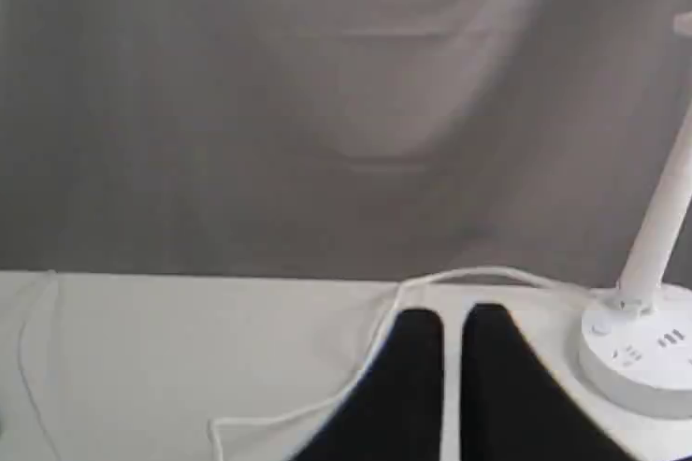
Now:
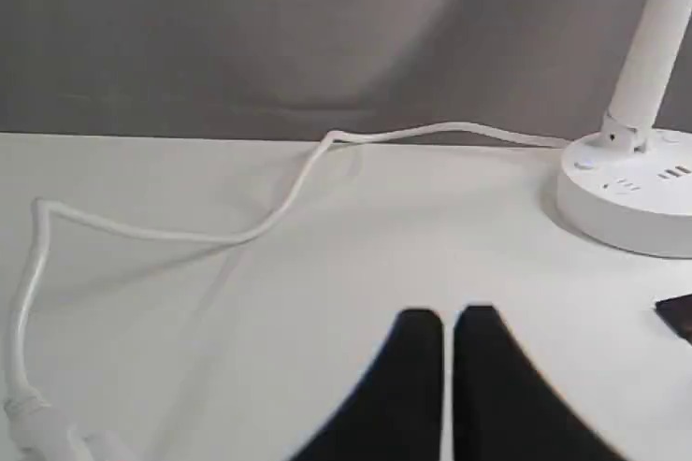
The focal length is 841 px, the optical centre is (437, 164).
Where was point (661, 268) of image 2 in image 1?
[654, 430]
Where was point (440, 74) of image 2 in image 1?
[487, 134]
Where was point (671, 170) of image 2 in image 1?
[669, 335]
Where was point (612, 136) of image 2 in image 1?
[622, 304]
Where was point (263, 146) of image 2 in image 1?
[344, 289]
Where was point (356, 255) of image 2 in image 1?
hidden
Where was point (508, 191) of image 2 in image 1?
[539, 341]
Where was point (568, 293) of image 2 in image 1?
hidden
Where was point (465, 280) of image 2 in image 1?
hidden
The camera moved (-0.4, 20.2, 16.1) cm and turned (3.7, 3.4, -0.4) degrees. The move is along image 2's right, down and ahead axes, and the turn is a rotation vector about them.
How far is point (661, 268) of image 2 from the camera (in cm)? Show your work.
Match in image 1: (654, 430)
Lens distortion: small
Corrected for the turn = (654, 430) rotated by (-3.7, -3.4, 0.4) degrees = (604, 488)
Parallax in y = 488 - 268 = 220 px
Pixels from centre = 488 - 164 = 324 px
Depth = (focal length * move down - pixels from centre * move ahead) / parallax = (841 * 20.2 - 324 * 16.1) / 220 = (16988.2 - 5216.4) / 220 = 11771.8 / 220 = 53.5 cm
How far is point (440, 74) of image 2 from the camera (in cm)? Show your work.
Match in image 1: (487, 134)
Lens distortion: small
Corrected for the turn = (487, 134) rotated by (-3.7, -3.4, 0.4) degrees = (437, 189)
Parallax in y = 189 - 74 = 115 px
Pixels from centre = 189 - 164 = 25 px
Depth = (focal length * move down - pixels from centre * move ahead) / parallax = (841 * 20.2 - 25 * 16.1) / 115 = (16988.2 - 402.5) / 115 = 16585.7 / 115 = 144.2 cm
